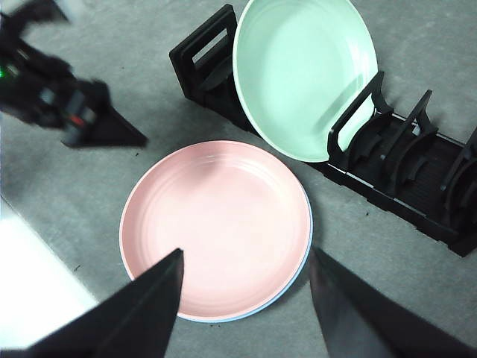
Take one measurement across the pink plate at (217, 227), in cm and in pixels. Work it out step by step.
Physical size ≈ 20.2 cm
Edge pixels: (145, 173), (290, 286)
Size in the image = √((290 - 145)² + (286 - 173)²) = 184 px
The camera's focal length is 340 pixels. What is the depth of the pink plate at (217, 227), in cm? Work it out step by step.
Distance from the camera = focal length × physical size / size in the image = 340 × 20.2 / 184 = 37.3 cm
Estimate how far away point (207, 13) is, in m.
0.591
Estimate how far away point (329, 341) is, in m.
0.100
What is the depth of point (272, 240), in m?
0.365
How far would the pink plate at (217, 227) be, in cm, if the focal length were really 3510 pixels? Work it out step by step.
Distance from the camera = focal length × physical size / size in the image = 3510 × 20.2 / 184 = 385.3 cm
